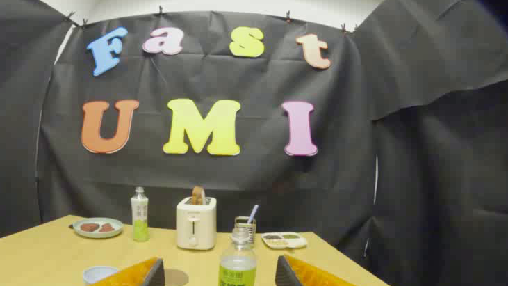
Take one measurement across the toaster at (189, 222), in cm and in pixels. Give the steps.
True size: about 12.5 cm
Opposite edges: (176, 222), (215, 224)
Size in pixels = sqrt((215 - 176)^2 + (224 - 222)^2) = 39 px
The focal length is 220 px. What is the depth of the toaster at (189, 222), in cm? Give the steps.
Distance = focal length * true size / size in pixels = 220 * 12.5 / 39 = 70.5 cm
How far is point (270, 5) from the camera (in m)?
1.019
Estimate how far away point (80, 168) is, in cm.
93.5
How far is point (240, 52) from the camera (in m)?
0.972
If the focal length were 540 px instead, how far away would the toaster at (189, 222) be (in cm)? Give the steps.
Distance = focal length * true size / size in pixels = 540 * 12.5 / 39 = 173.1 cm
